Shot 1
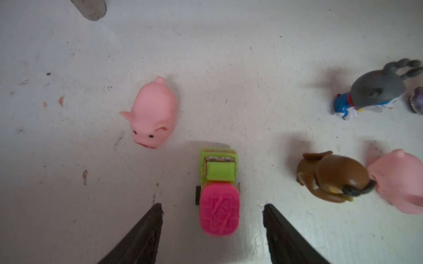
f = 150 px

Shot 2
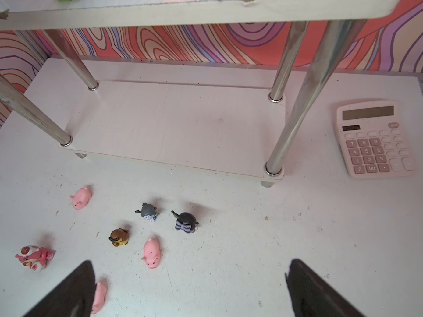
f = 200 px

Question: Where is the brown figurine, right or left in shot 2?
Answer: left

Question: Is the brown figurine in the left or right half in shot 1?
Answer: right

